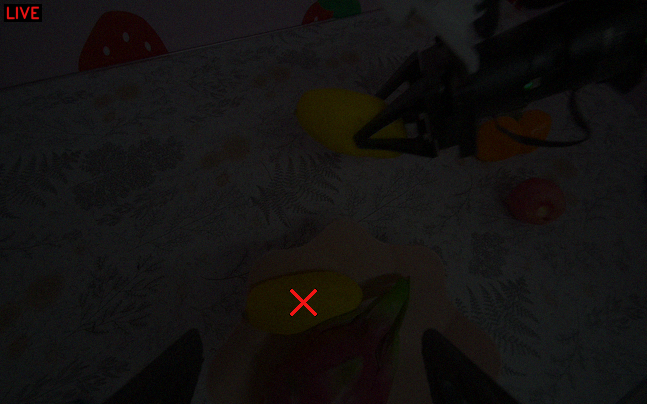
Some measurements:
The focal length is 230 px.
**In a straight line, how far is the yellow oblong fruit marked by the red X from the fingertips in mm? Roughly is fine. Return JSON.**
{"estimate_mm": 120}

